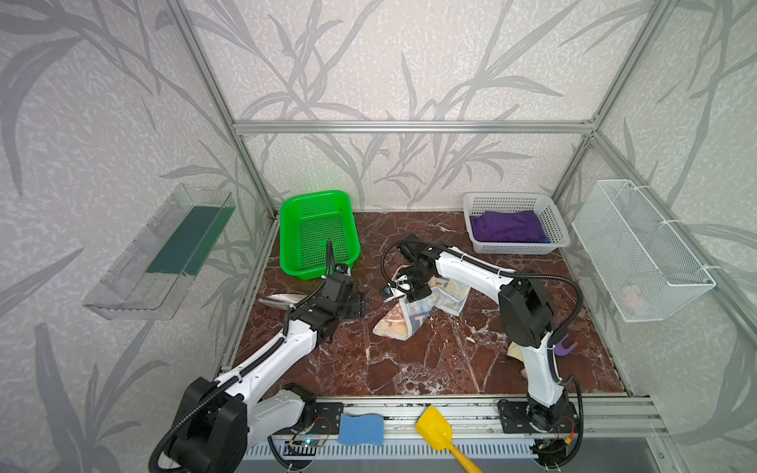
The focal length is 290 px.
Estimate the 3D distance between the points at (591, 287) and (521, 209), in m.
0.380
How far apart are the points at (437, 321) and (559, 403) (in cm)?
38.1
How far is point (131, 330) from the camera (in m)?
0.627
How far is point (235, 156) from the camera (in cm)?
102.1
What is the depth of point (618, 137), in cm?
89.6
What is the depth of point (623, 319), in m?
0.728
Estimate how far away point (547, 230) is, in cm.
112.2
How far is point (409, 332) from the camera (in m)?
0.880
